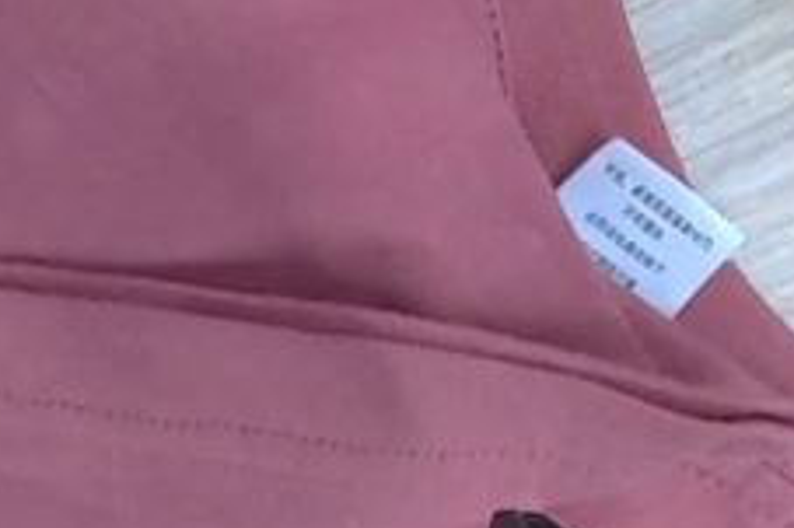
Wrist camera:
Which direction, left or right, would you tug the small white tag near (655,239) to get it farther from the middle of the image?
right
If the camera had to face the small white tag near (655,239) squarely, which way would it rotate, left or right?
right
